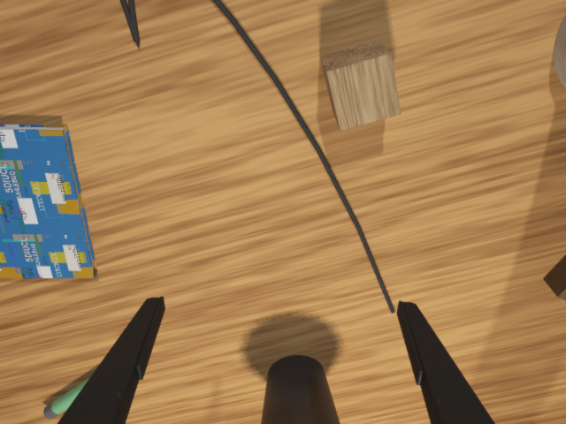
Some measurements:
Lining up the fingers on the cup means moving them 1 centimetre to the right and 26 centimetres down.
Compared with the jaws, the surface at (478, 69) is off to the right.
Reaching the cube means the fingers travel 5 centimetres to the right, 1 centimetre up and 19 centimetres forward.
To grasp the surface at (315, 173), the jaws have to slide right.
